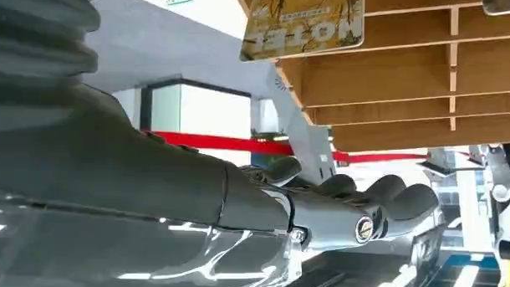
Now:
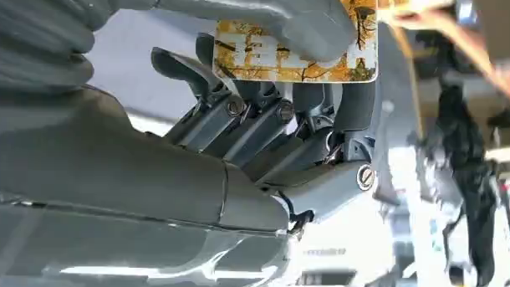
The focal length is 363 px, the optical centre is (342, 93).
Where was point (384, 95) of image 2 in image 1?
hidden
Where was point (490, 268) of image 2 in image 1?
out of view
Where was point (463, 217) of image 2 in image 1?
out of view
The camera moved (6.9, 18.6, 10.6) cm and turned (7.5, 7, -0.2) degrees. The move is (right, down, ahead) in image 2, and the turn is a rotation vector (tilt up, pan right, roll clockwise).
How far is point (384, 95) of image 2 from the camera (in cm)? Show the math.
In image 1: hidden, so can't triangulate
Estimated depth ≈ 365.2 cm
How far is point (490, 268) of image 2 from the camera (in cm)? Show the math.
In image 1: out of view, so can't triangulate
Estimated depth ≈ 170.1 cm
